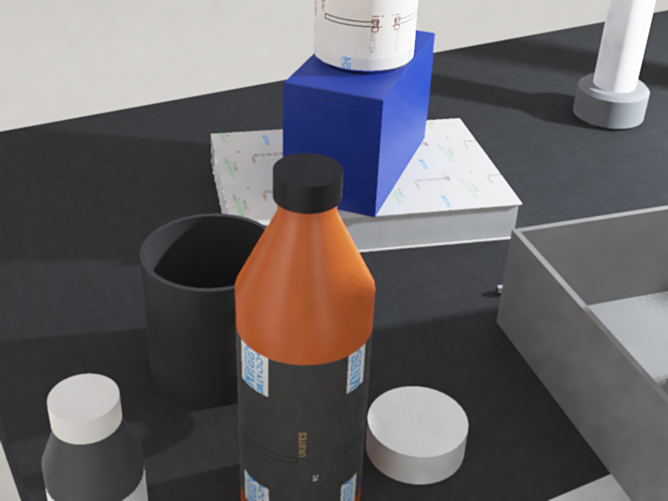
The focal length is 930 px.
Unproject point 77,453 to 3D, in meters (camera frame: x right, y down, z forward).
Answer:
(-0.109, 0.086, 0.395)

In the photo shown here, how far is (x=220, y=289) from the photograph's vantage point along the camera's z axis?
51.5 cm

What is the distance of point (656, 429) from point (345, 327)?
0.184 meters

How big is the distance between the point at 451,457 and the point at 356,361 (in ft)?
0.391

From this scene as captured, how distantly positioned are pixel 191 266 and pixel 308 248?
8.43 inches

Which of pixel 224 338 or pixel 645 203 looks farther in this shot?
pixel 645 203

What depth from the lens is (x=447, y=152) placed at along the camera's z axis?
30.68 inches

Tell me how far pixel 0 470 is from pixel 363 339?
122.1 centimetres

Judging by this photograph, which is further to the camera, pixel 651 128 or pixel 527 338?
pixel 651 128

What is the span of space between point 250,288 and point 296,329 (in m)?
0.029

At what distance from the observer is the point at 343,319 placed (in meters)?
0.406

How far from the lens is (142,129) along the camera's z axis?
0.865 meters

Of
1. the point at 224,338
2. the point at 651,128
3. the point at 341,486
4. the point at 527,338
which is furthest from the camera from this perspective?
the point at 651,128

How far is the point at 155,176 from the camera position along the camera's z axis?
31.18 inches

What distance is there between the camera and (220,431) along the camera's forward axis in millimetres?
543

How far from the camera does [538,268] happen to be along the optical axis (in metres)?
0.572

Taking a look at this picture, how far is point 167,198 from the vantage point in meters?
0.763

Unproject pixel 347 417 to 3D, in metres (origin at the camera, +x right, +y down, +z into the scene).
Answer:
(0.007, 0.079, 0.441)

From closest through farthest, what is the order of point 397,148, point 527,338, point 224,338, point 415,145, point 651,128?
point 224,338 < point 527,338 < point 397,148 < point 415,145 < point 651,128

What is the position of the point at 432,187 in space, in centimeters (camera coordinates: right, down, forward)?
(7.7, -4.9, 72.9)

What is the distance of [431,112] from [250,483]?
53.3cm

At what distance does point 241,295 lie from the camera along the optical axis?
0.416 m

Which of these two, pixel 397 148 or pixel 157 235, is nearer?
pixel 157 235
